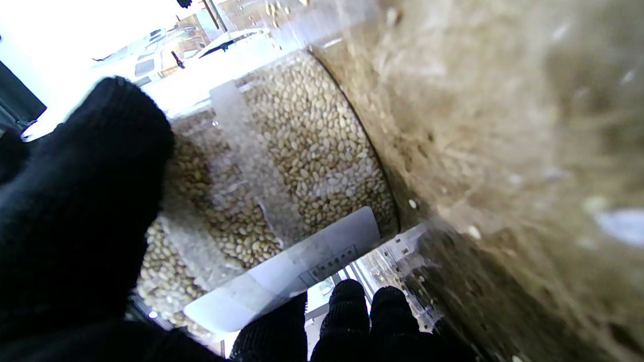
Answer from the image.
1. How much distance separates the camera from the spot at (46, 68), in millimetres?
Around 3267 mm
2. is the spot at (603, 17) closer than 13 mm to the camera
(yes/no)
No
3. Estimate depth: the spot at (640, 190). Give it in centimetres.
Around 2.6 cm
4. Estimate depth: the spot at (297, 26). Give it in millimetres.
Around 105 mm
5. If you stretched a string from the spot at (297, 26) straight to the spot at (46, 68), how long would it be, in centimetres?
Around 437.6 cm
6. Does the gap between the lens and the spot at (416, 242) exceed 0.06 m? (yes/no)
Yes
